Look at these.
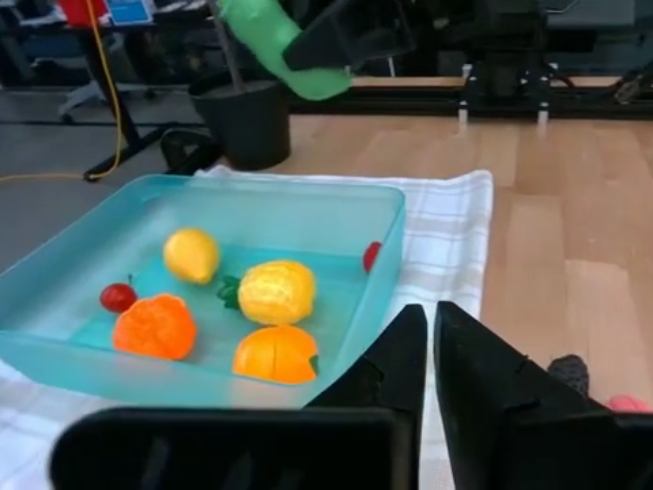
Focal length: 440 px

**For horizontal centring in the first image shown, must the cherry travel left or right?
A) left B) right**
B

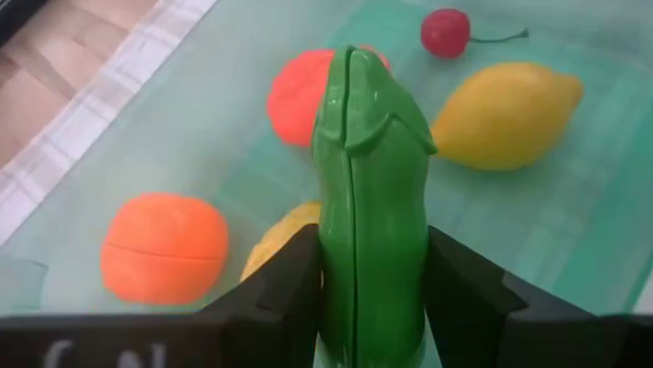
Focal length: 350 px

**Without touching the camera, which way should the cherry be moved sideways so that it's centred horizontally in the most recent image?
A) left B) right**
A

